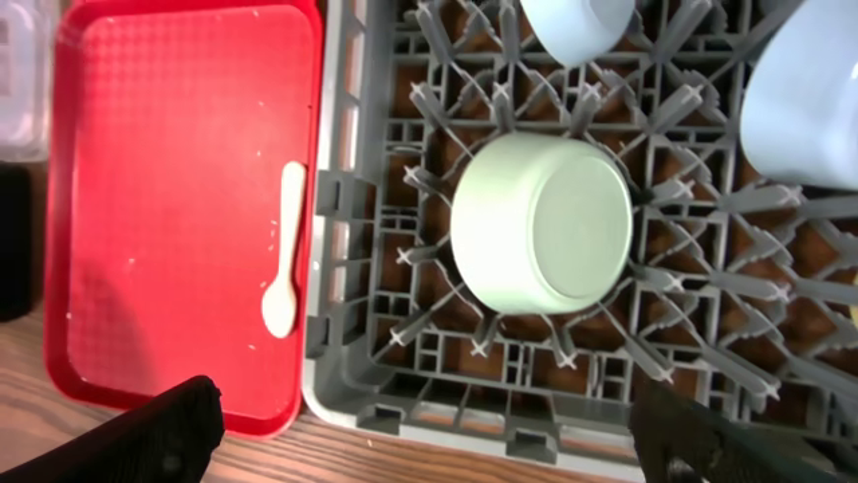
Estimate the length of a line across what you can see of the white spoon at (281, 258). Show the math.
True span: about 15.8 cm
Opposite edges: (276, 337), (289, 163)
Span in pixels = sqrt((289 - 276)^2 + (337 - 163)^2) = 174 px
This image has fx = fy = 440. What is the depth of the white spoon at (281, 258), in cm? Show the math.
Depth = focal length * true span / span in pixels = 440 * 15.8 / 174 = 40.0 cm
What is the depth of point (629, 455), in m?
0.258
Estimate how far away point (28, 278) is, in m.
0.470
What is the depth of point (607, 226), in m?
0.254
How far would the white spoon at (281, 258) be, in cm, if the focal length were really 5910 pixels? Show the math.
Depth = focal length * true span / span in pixels = 5910 * 15.8 / 174 = 536.7 cm
